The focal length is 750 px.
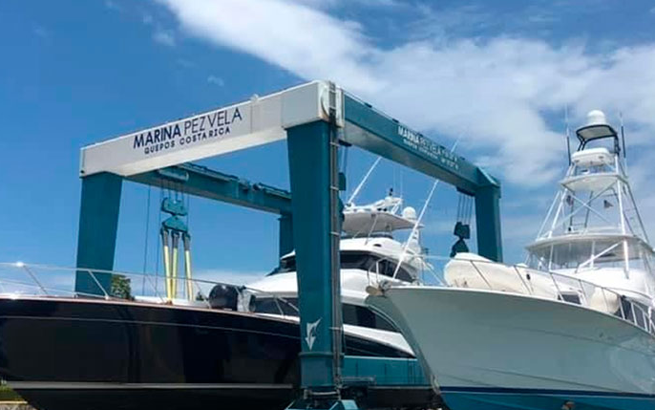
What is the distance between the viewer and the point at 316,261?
12.8m

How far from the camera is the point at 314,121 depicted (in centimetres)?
1313

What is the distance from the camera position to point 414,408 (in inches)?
723

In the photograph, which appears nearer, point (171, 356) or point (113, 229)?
point (171, 356)

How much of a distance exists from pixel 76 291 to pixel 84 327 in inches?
65.8

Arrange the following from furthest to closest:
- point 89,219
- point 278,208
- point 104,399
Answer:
point 278,208, point 89,219, point 104,399

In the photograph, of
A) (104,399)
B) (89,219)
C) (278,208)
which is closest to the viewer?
(104,399)

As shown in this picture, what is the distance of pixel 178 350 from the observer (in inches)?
518

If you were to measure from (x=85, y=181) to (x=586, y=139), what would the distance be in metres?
11.6

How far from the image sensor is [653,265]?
56.6ft

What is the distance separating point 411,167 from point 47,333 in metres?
8.16

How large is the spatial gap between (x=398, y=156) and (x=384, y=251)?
332cm

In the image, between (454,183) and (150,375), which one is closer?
(150,375)

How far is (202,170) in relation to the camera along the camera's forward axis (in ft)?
60.6

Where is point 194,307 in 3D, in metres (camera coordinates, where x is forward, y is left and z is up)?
(13.32, 2.38, -1.83)

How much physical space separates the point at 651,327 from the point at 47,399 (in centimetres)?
1102

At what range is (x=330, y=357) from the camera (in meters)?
12.5

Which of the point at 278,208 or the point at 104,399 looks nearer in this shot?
the point at 104,399

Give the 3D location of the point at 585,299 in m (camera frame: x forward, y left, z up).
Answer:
(12.67, -4.34, -1.59)

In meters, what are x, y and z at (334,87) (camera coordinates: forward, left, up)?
(13.44, -0.13, 2.11)

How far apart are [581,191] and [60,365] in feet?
39.3

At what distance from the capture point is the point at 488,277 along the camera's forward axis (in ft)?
36.7

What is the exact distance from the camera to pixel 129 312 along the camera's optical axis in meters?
12.4
